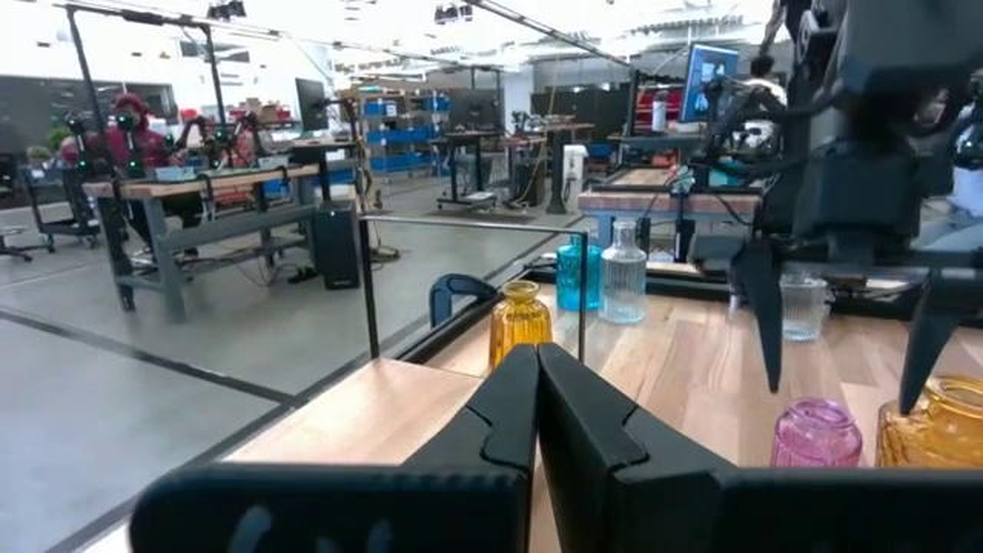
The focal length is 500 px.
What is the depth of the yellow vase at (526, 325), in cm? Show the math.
Physical size ~ 5.4 cm
Edge pixels: (492, 325), (550, 325)
Apparent size = 550 - 492 = 58 px
Distance from the camera = focal length * physical size / apparent size = 500 * 5.4 / 58 = 46.6 cm
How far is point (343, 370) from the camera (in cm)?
243.7
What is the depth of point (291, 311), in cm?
327.2
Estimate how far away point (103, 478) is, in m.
1.74
